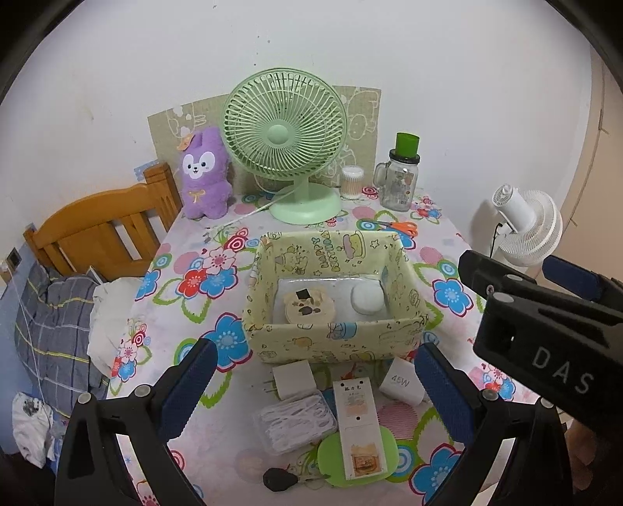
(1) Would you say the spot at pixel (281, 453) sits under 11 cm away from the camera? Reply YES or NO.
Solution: NO
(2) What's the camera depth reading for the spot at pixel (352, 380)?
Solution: Roughly 25.7 cm from the viewpoint.
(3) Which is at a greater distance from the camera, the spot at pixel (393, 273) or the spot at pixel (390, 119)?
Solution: The spot at pixel (390, 119) lies farther out.
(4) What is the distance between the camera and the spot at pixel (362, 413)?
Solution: Somewhere near 22.5 cm.
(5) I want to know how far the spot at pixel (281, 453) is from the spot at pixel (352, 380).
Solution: Roughly 12.3 cm.
